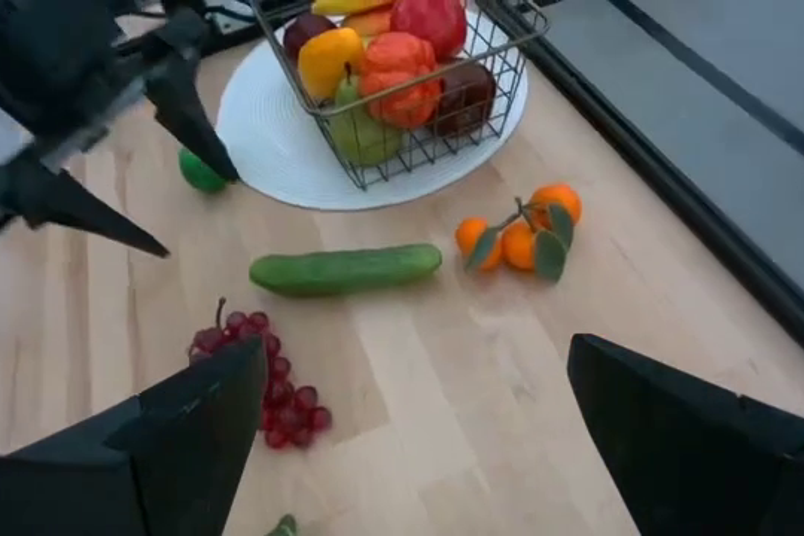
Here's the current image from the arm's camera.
Name the horizontal direction in the image that the red apple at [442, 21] should be moved to align with the gripper. Answer: Left.
As seen in the frame, should the red apple be carried up or down to reach the cucumber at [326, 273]? Answer: Down.
fingertips short of the cucumber after moving the gripper 600mm forward? Answer: No.
